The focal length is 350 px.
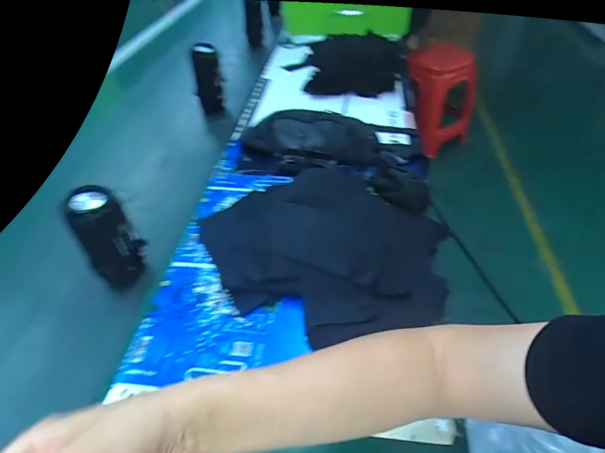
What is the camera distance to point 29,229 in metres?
0.618

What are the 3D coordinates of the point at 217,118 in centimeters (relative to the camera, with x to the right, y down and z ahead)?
(-19.4, -24.4, 80.4)

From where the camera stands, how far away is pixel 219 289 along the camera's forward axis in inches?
19.00

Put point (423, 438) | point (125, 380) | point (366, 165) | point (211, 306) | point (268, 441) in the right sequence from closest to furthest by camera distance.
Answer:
point (268, 441) < point (423, 438) < point (125, 380) < point (211, 306) < point (366, 165)

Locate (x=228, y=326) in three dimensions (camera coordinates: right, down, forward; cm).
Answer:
(-9.2, 12.6, 44.5)

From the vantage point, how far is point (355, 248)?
0.462 meters

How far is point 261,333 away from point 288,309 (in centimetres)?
4.4

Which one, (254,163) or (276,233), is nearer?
(276,233)

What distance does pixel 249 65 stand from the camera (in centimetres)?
101.1

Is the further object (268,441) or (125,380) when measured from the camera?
(125,380)

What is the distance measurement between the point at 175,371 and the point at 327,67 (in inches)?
32.94

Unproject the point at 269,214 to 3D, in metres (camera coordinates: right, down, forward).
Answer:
(-0.047, -0.017, 0.509)

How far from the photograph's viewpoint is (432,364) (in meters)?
0.280

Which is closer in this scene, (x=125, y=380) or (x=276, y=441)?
(x=276, y=441)

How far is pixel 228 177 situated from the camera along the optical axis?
64.1cm

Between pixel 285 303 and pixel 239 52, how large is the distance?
0.822 meters

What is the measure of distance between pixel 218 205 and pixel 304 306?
24.5 centimetres

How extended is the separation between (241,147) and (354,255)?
1.203 feet

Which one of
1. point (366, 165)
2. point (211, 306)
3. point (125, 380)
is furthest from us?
point (366, 165)

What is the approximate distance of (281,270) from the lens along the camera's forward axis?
1.487 feet

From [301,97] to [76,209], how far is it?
1.918 ft

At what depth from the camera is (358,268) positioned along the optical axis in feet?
1.471

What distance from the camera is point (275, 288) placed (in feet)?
1.494
